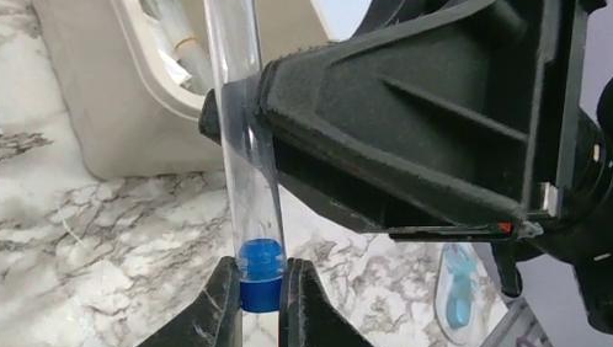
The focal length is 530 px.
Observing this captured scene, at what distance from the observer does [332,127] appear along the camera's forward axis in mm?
127

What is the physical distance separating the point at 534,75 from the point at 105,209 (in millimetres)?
341

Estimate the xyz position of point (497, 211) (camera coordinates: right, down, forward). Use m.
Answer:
(0.052, 0.010, 0.144)

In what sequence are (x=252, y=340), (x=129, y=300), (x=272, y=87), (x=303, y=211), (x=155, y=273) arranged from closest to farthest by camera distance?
(x=272, y=87) → (x=129, y=300) → (x=155, y=273) → (x=252, y=340) → (x=303, y=211)

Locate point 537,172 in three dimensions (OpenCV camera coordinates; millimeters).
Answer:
(72, 0, 167)

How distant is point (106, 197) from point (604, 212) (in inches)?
13.51

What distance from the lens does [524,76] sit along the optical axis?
0.526 feet

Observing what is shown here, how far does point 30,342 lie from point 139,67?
187 millimetres

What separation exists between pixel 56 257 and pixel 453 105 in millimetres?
316

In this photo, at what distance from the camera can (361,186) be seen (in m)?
0.166

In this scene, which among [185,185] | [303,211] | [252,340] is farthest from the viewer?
[303,211]

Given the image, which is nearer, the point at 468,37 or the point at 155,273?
the point at 468,37

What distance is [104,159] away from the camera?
396 millimetres

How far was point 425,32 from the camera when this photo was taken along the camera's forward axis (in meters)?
0.151

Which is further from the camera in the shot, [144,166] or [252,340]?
[252,340]

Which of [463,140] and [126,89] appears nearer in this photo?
[463,140]

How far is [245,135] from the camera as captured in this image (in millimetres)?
126

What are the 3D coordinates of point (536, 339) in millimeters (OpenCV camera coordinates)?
(349, 252, 800)

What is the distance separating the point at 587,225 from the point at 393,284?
42.1cm

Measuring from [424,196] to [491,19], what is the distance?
6.0 centimetres

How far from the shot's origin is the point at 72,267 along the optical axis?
37.0 centimetres

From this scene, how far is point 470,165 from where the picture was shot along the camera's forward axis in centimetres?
15.7

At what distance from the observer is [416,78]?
14.8cm
